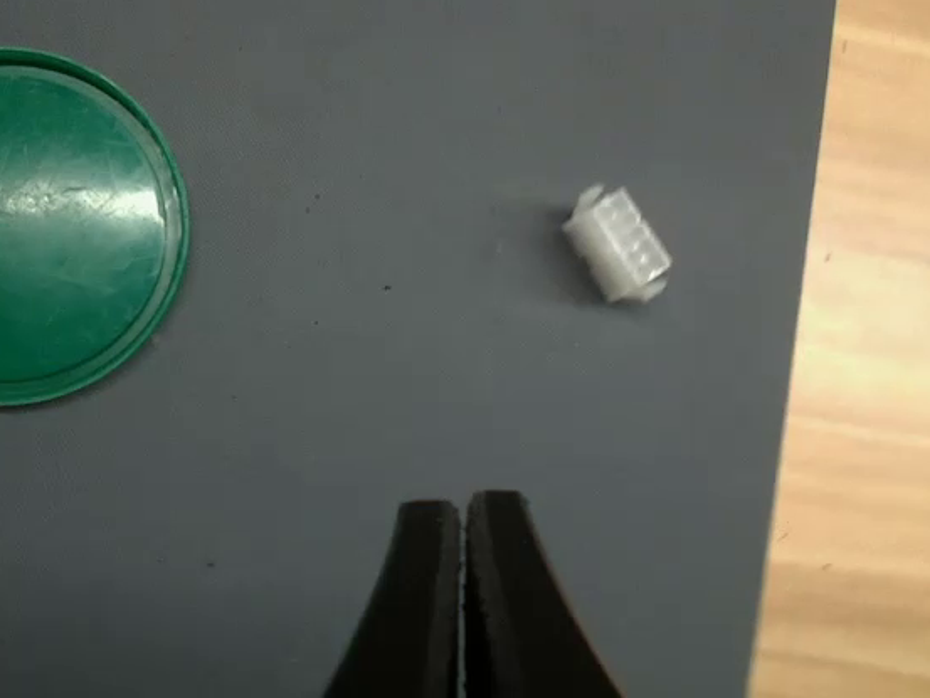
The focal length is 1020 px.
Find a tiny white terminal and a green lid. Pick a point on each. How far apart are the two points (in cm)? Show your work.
Tiny white terminal: pixel (619, 246), depth ≈ 25.2 cm
Green lid: pixel (17, 224), depth ≈ 25.2 cm
Offset across the image ≈ 14.8 cm
Depth offset = 25.2 - 25.2 = 0.0 cm
Total distance = √(offset across the image² + depth offset²) = √(14.8² + 0.0²) = 14.8 cm
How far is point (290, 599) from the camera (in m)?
0.25
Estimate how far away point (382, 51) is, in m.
0.27
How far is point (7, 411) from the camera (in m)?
0.25
